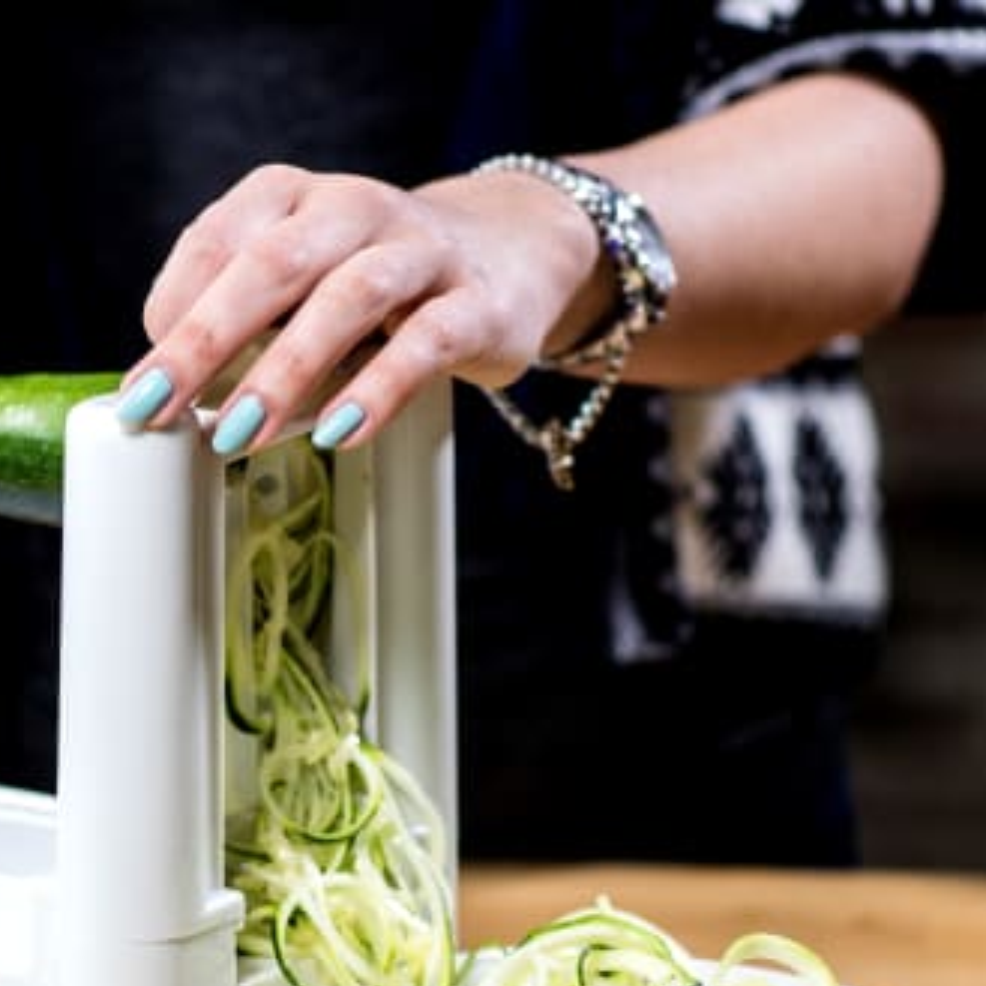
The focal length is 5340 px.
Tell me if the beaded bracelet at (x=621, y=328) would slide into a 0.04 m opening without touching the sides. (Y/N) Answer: N.
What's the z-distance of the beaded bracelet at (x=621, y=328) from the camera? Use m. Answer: 1.40 m.
